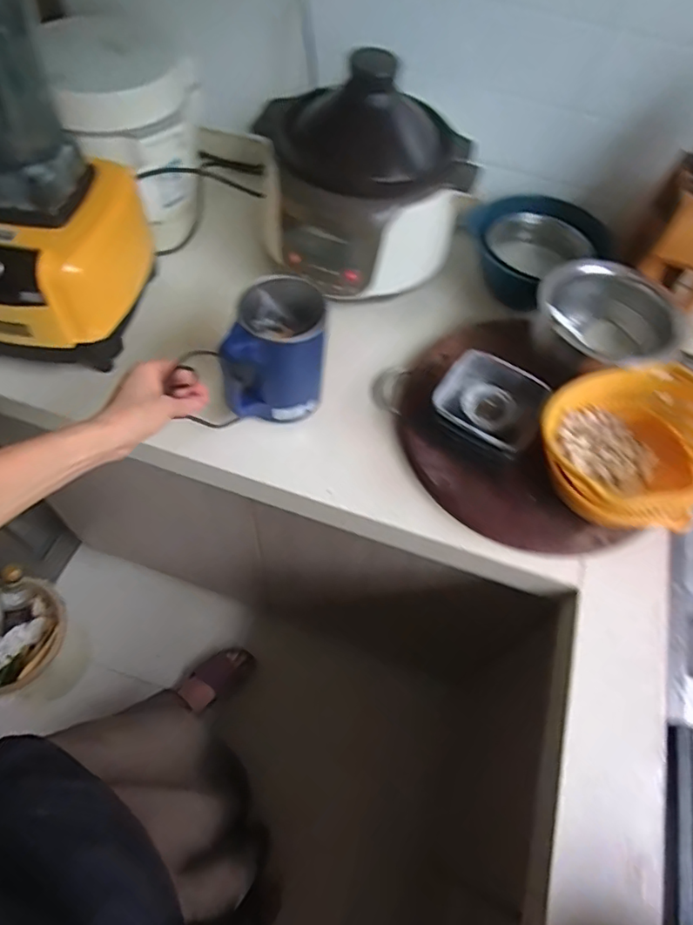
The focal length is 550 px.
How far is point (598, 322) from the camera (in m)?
0.643
